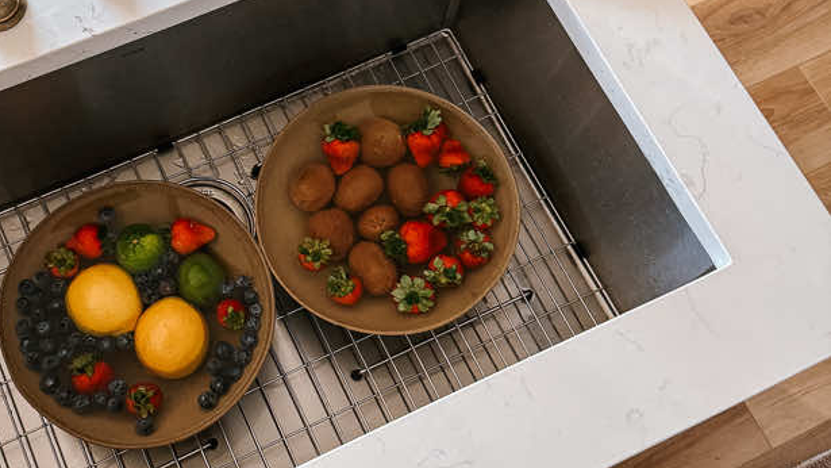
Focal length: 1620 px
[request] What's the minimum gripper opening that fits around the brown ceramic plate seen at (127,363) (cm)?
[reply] 26 cm
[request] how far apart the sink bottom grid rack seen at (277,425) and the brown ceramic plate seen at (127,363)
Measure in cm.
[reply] 16 cm
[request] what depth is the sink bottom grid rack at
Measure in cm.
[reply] 153 cm
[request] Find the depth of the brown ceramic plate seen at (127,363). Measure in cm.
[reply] 150 cm
